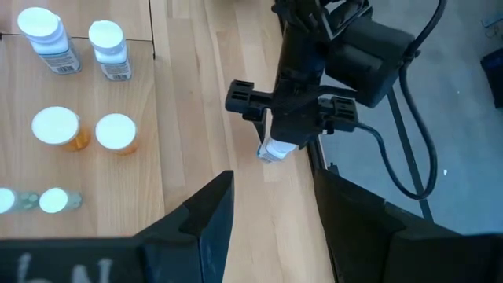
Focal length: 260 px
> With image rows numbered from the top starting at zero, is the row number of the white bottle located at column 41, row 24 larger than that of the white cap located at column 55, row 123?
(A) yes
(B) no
B
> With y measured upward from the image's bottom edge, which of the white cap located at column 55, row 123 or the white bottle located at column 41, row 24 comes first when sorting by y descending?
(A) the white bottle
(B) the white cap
A
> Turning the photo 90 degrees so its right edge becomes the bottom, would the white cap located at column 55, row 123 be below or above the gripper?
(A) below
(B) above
B
